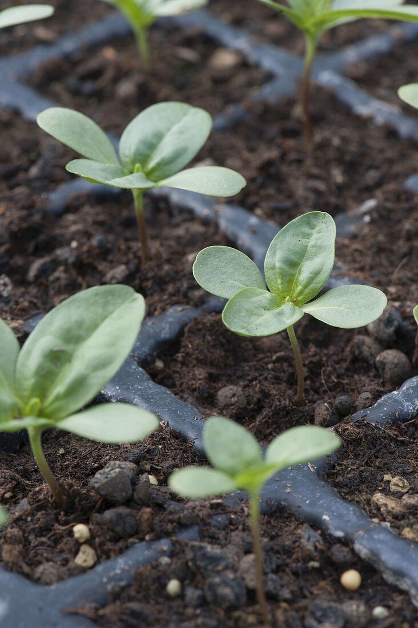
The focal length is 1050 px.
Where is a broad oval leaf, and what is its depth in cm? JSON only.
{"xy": [79, 347], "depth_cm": 15.4}
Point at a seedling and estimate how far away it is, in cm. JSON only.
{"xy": [144, 153], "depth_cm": 19.6}
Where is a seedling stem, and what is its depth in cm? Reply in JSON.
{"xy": [258, 556], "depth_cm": 14.4}
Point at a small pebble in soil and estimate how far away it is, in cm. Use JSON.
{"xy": [115, 481], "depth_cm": 16.1}
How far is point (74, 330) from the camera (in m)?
0.155
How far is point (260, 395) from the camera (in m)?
0.186
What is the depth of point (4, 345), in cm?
15.7
